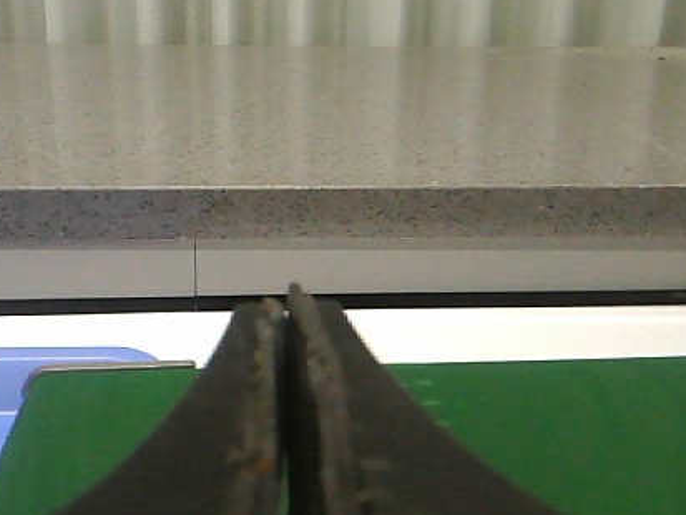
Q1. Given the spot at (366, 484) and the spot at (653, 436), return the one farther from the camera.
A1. The spot at (653, 436).

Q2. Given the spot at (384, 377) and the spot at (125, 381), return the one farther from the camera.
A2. The spot at (125, 381).

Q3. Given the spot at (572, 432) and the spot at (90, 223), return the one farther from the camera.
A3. The spot at (90, 223).

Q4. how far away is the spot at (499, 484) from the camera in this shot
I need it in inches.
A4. Approximately 2.9 in.

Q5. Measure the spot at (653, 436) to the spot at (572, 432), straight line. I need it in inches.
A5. Approximately 1.3 in.

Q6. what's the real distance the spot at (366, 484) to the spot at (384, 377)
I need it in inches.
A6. Approximately 0.9 in.

